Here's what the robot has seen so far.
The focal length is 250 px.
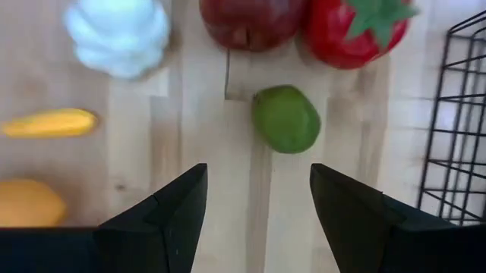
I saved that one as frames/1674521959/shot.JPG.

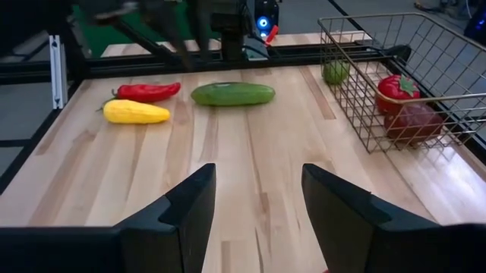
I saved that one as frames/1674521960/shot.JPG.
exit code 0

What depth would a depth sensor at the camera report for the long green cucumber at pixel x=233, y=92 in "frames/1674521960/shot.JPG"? Somewhere near 47.2 cm.
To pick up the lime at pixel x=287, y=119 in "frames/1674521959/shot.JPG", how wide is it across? It measures about 4.0 cm.
